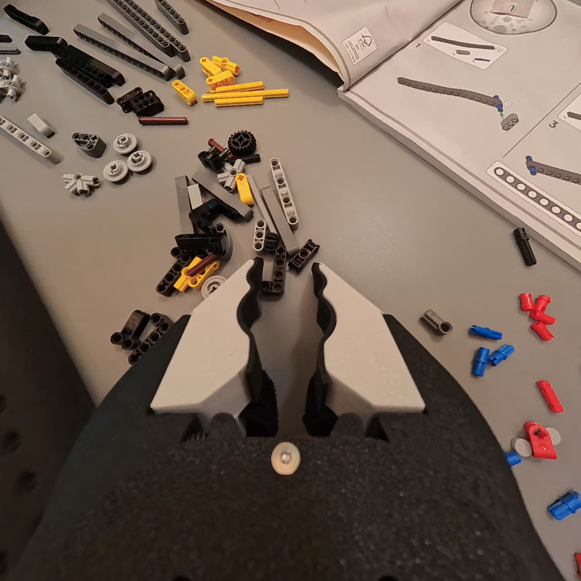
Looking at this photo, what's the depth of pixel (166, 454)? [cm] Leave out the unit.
5.0
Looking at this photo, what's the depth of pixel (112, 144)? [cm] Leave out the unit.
19.8
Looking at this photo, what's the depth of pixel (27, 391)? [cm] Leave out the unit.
12.9
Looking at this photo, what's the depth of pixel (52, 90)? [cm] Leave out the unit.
21.9
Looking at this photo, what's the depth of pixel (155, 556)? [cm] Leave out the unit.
3.8
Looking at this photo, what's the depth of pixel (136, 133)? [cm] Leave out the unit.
19.9
